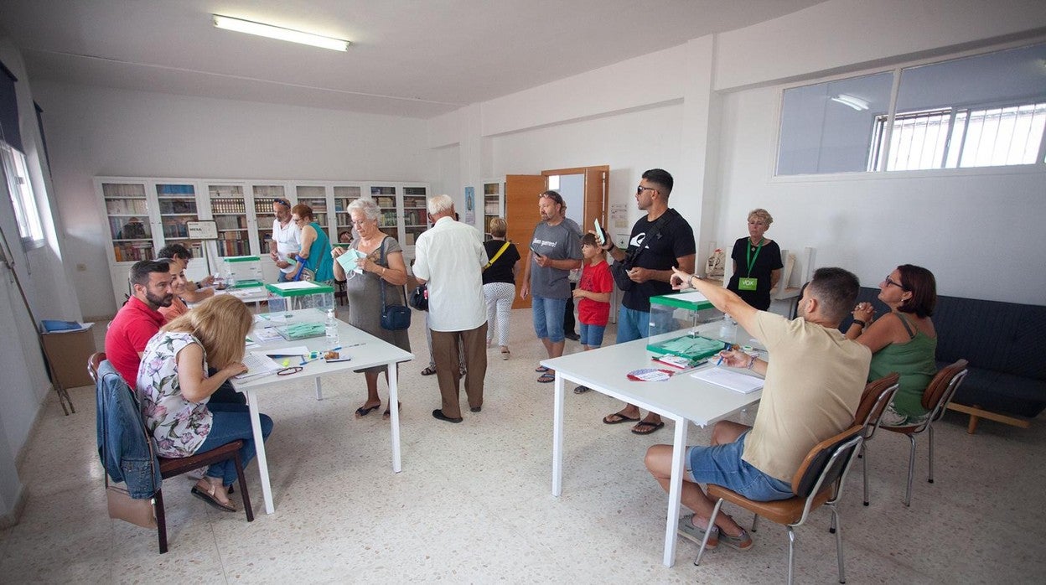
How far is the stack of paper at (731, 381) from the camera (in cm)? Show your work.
Endpoints: (698, 370), (762, 388)
Actual span ≈ 31.1 cm
Span in the image = √((762 - 698)² + (388 - 370)²) = 66 px
Focal length ≈ 450 px
Depth = focal length × actual span / span in the image = 450 × 31.1 / 66 = 212.0 cm
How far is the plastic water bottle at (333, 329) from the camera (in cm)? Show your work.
Endpoints: (328, 308), (333, 349)
Actual span ≈ 25.3 cm
Span in the image = √((333 - 328)² + (349 - 308)²) = 41 px
Depth = focal length × actual span / span in the image = 450 × 25.3 / 41 = 277.7 cm
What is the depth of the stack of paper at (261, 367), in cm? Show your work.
Endpoints: (233, 380), (283, 366)
Actual span ≈ 26.1 cm
Span in the image = √((283 - 233)² + (380 - 366)²) = 52 px
Depth = focal length × actual span / span in the image = 450 × 26.1 / 52 = 225.9 cm
